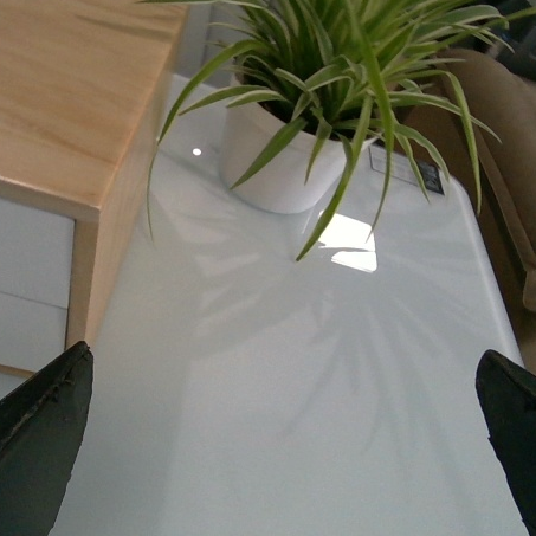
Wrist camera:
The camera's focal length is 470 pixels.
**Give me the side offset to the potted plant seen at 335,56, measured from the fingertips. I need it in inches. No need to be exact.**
right 3

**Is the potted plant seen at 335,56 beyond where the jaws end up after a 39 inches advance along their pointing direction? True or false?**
false

